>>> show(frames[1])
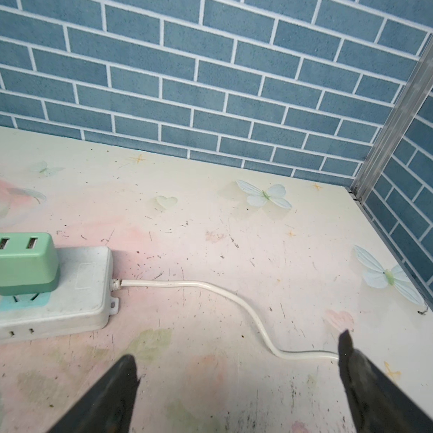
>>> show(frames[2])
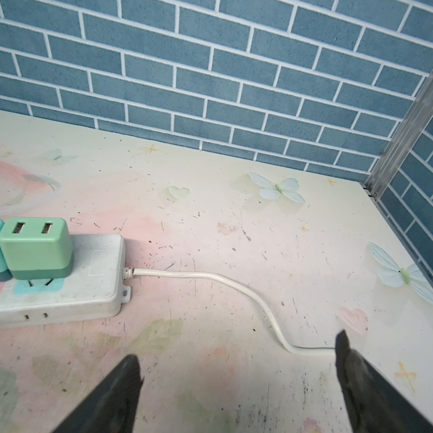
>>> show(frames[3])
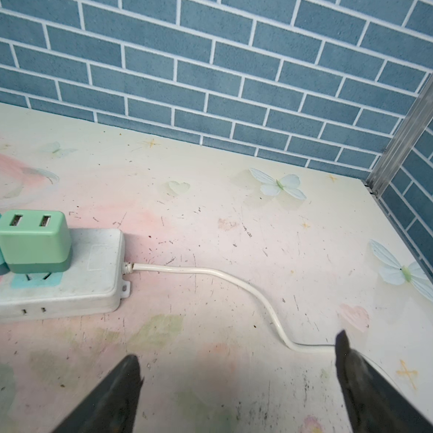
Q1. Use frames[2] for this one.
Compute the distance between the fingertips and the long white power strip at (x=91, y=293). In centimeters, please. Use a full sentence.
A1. The straight-line distance between the gripper tips and the long white power strip at (x=91, y=293) is 17.4 cm.

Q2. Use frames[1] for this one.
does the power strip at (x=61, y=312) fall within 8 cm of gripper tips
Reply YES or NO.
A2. NO

